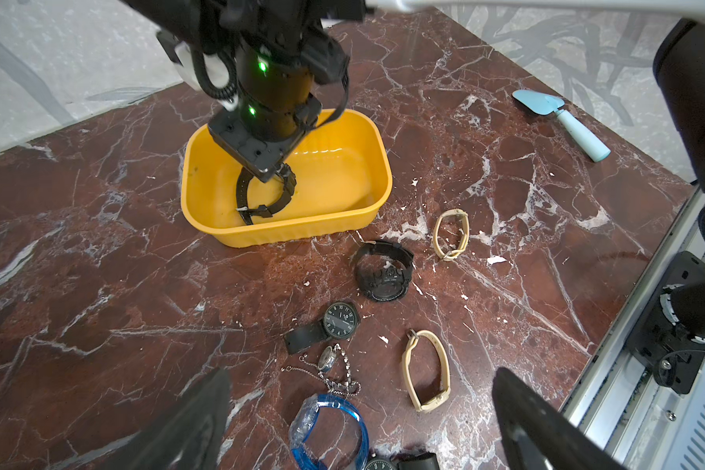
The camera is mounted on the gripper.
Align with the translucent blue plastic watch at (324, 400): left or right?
left
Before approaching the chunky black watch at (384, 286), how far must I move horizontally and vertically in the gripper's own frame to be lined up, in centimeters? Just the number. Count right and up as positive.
2.4, -10.0
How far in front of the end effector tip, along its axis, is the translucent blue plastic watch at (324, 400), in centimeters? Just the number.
9.7
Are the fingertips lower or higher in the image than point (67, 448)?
higher
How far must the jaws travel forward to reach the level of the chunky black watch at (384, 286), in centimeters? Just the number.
18.2
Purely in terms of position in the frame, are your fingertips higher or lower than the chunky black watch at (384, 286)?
lower
